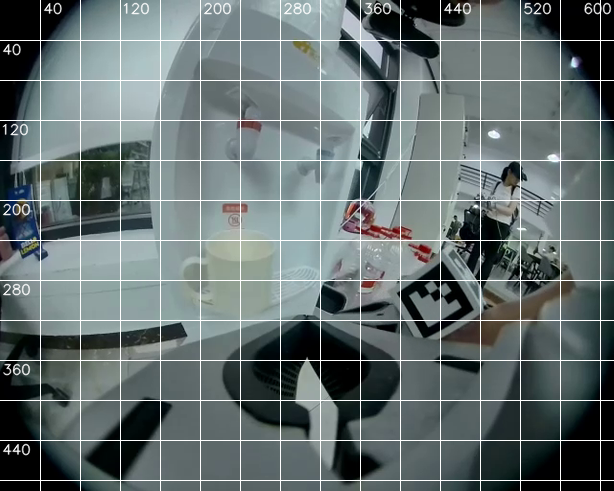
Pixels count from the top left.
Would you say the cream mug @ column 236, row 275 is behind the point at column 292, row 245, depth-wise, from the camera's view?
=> No.
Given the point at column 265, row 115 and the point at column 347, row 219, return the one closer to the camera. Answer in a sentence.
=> Between the point at column 265, row 115 and the point at column 347, row 219, the one that comes first in depth is the point at column 265, row 115.
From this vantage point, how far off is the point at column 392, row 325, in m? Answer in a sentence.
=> Looking through the camera, the point at column 392, row 325 is about 0.130 m away.
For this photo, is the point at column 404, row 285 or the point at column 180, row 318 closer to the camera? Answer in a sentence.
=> Of the point at column 404, row 285 and the point at column 180, row 318, nearest the camera position is the point at column 404, row 285.
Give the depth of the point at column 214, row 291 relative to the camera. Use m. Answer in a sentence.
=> The camera depth at the point at column 214, row 291 is 0.149 m.
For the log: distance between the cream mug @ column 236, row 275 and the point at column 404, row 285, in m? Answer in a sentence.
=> In the real scene, the cream mug @ column 236, row 275 and the point at column 404, row 285 are separated by 0.165 m, point to point.
